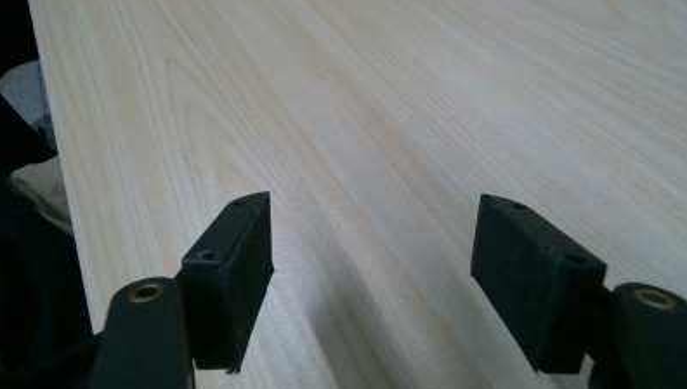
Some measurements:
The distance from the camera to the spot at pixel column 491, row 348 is 0.107 m.
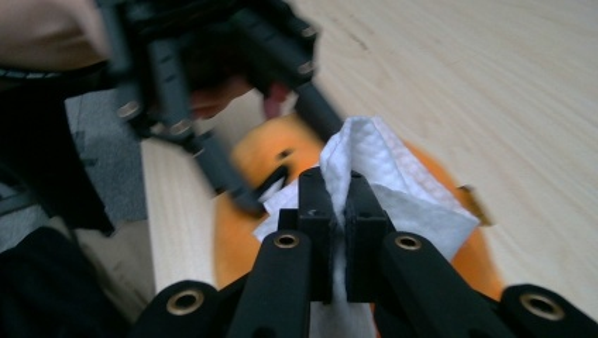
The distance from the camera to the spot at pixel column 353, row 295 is 0.076 m.
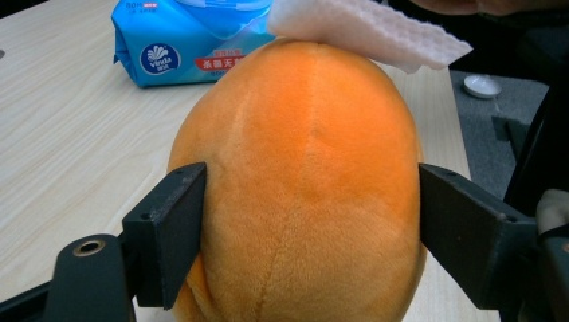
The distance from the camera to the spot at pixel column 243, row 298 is 0.072 m.
